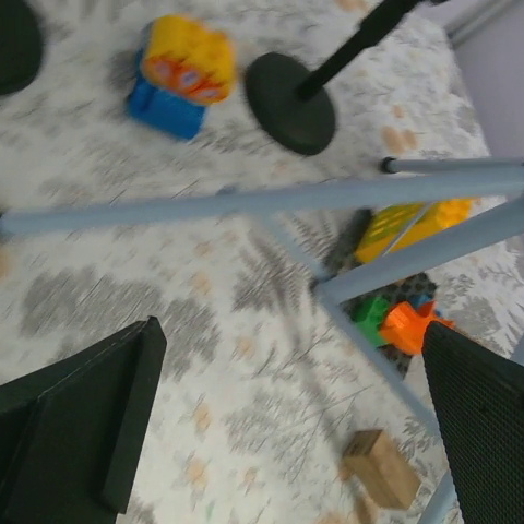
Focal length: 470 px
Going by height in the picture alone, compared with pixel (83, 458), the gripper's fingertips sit higher.
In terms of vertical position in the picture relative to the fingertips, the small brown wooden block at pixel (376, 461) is further down.
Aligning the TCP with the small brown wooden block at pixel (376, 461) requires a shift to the right.
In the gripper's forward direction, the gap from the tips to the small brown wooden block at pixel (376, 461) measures 4 cm.
